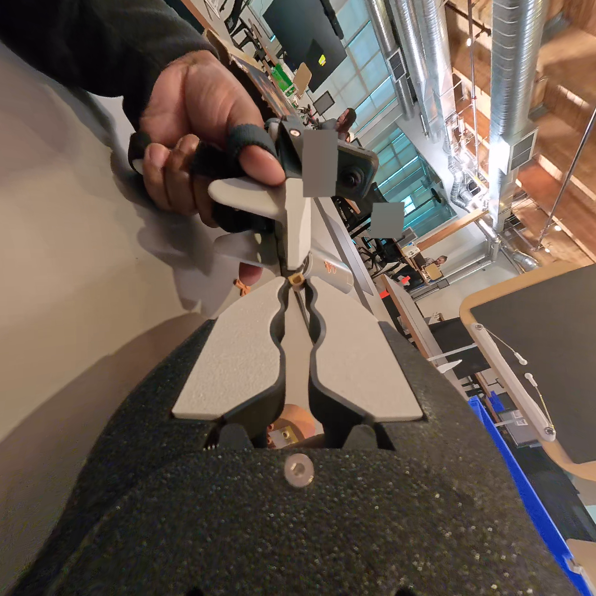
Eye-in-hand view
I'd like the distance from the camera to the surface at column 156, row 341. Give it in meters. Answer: 0.149
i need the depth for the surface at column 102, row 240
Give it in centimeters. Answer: 15.5
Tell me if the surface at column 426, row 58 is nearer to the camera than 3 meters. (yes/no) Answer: No
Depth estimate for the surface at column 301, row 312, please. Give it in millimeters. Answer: 306
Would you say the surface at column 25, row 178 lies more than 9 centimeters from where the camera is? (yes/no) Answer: Yes
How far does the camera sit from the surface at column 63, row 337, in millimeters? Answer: 116
